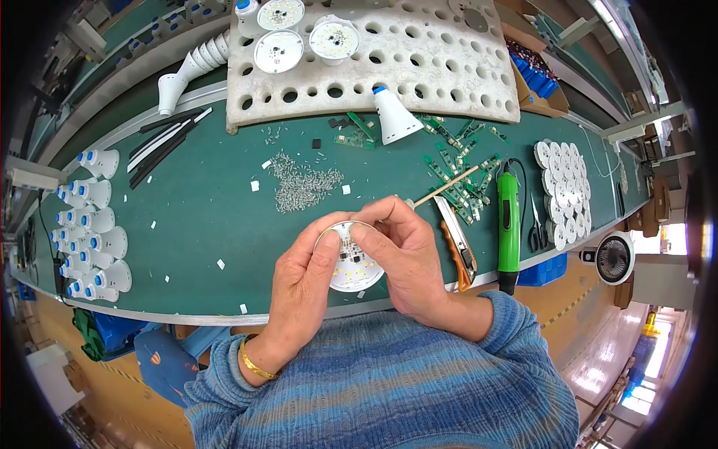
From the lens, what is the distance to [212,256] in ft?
1.024

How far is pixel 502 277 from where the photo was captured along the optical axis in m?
0.351

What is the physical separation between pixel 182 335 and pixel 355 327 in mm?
1437

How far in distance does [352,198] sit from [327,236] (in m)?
0.157

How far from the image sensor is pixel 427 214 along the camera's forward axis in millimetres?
362

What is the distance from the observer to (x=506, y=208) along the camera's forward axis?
0.343 m

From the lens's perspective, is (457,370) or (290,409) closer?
(290,409)

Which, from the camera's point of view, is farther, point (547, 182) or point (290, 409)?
point (547, 182)

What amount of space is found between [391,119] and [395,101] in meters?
0.032

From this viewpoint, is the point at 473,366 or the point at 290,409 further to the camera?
the point at 473,366

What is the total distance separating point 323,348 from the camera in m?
0.217

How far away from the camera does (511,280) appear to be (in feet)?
1.120

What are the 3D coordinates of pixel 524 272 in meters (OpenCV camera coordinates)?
(0.757, 0.217, 0.800)

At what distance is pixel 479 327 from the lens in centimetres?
22.5

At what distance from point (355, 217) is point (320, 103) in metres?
0.210

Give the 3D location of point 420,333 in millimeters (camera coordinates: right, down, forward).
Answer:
(71, 118, 222)

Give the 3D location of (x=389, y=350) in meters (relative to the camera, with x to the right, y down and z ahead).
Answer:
(0.037, 0.131, 0.211)

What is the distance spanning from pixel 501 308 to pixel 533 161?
0.389 meters

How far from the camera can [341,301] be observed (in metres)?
0.333

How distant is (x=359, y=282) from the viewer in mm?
217

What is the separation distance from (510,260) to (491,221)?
8.1cm

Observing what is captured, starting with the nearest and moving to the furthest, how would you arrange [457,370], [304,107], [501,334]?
1. [457,370]
2. [501,334]
3. [304,107]

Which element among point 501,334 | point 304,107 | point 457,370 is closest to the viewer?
point 457,370
